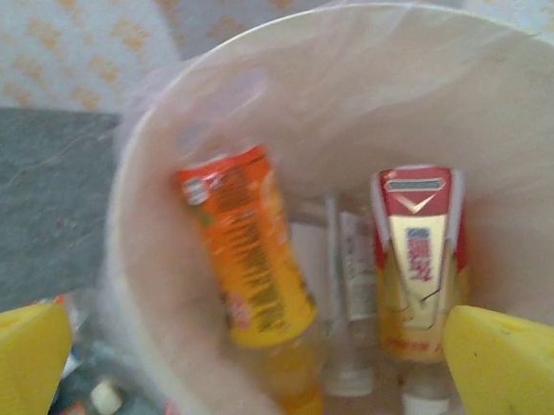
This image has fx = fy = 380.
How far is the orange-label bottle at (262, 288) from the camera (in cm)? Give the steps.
Physical span ~ 5.2 cm
Edge pixels: (225, 300), (302, 276)
Apparent span = sqrt((302 - 225)**2 + (300 - 276)**2) = 81 px
Distance from the camera = focal length * physical span / apparent span = 380 * 5.2 / 81 = 24.4 cm
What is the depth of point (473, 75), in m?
0.247
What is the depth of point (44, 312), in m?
0.083
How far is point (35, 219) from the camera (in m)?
0.558
